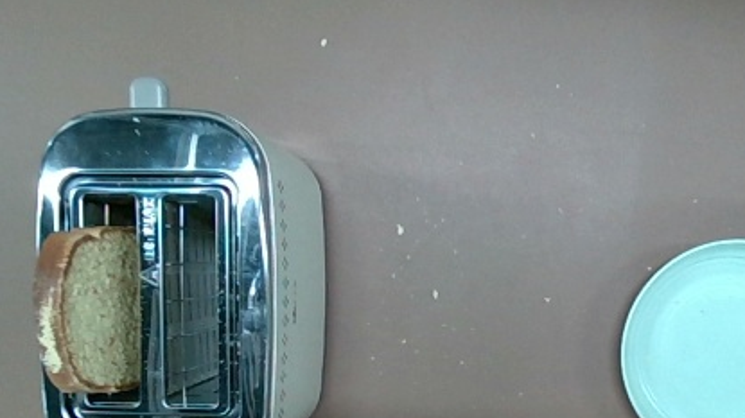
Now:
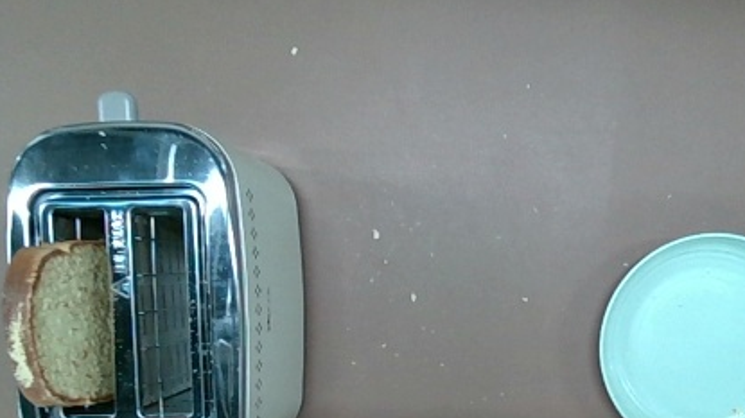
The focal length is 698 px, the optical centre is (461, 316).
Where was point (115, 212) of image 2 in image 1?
[147, 199]
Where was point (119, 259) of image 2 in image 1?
[149, 246]
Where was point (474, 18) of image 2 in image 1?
[506, 16]
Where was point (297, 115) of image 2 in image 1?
[324, 107]
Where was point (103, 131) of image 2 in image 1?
[137, 117]
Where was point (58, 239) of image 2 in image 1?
[88, 225]
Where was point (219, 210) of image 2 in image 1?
[252, 201]
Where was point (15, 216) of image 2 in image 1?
[45, 200]
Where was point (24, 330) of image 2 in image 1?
[54, 316]
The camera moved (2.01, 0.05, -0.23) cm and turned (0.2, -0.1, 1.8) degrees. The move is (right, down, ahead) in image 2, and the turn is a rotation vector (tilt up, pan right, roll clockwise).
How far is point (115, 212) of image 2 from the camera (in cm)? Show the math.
In image 1: (147, 199)
Lens distortion: small
Without the rotation = (147, 199) rotated by (-0.2, 0.1, -1.8) degrees = (145, 211)
Shift in x = 145 − 115 = 30 px
Pixels from centre = 145 − 461 = -316 px
Depth = (focal length × move right − pixels from centre × move ahead) ÷ shift = (698 × 2.01 − (-316) × (-0.23)) ÷ 30 = (1402.98 − 72.68) ÷ 30 = 1330.3 ÷ 30 = 44.3 cm
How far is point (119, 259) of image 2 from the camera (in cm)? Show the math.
In image 1: (149, 246)
Lens distortion: small
Without the rotation = (149, 246) rotated by (-0.2, 0.1, -1.8) degrees = (149, 258)
Shift in x = 149 − 119 = 30 px
Pixels from centre = 149 − 461 = -312 px
Depth = (focal length × move right − pixels from centre × move ahead) ÷ shift = (698 × 2.01 − (-312) × (-0.23)) ÷ 30 = (1402.98 − 71.76) ÷ 30 = 1331.22 ÷ 30 = 44.4 cm
